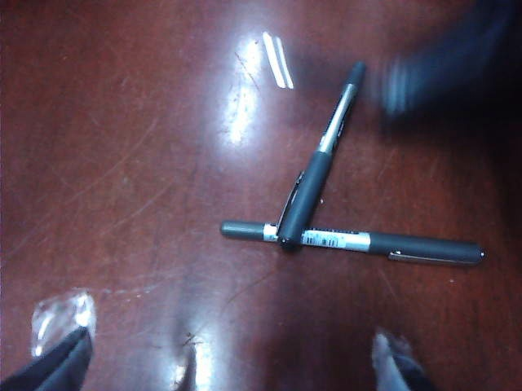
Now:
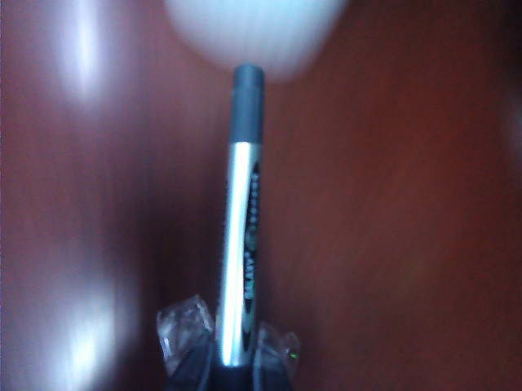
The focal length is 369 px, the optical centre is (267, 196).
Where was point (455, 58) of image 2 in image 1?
out of view
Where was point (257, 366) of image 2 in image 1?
on the gripper
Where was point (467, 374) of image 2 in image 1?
out of view
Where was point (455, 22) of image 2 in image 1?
out of view
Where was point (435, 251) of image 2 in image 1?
out of view
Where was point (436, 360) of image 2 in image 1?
out of view
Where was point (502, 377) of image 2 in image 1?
out of view
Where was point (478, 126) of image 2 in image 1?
out of view
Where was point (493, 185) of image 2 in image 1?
out of view
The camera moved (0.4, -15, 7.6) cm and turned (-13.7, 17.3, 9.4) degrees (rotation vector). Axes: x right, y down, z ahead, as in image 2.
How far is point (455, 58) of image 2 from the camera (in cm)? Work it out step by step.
In image 1: out of view, so can't triangulate
Estimated depth ≈ 18.8 cm
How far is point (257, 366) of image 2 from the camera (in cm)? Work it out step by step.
In image 1: it moves with the camera, so can't triangulate
Estimated depth ≈ 8.1 cm
